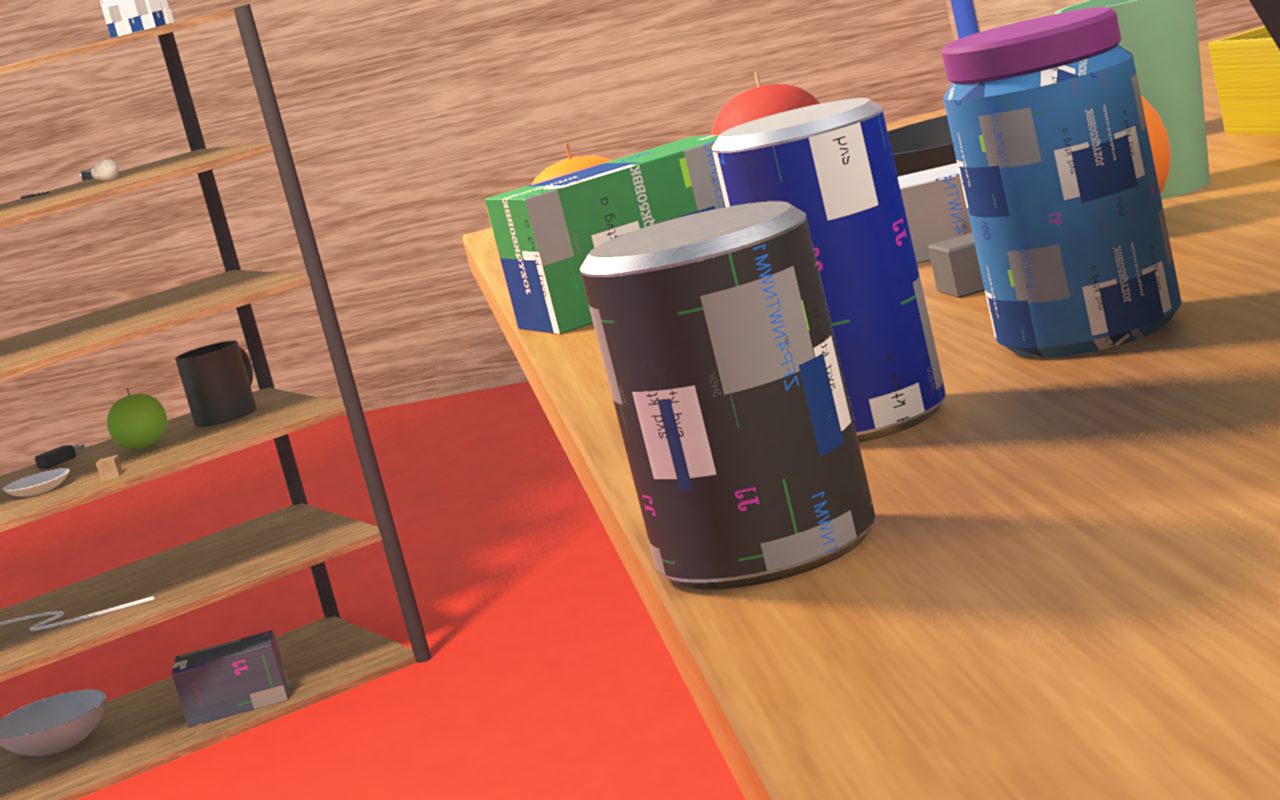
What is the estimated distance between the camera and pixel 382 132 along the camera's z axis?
4348 mm

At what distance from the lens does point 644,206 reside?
1.26m

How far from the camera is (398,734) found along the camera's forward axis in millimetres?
2551

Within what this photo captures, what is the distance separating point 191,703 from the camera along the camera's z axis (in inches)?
107.48

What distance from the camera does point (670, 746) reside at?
2307 mm

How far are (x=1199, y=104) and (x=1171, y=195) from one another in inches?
1.96

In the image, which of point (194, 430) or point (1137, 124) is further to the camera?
point (194, 430)

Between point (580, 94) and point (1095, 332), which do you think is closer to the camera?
point (1095, 332)

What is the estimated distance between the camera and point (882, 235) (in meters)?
0.84

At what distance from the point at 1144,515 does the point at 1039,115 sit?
0.24 meters

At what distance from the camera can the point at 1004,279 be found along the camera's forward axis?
910mm

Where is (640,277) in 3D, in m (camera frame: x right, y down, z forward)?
(0.000, -0.037, 0.692)

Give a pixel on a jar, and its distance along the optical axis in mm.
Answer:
(1060, 184), 884 mm

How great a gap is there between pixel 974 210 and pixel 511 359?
11.517ft

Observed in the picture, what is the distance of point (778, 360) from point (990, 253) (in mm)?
241

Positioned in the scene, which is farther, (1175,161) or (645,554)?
(1175,161)

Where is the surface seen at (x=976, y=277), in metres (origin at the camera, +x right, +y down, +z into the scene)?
(0.159, -0.058, 1.072)

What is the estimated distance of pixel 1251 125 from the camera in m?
1.33
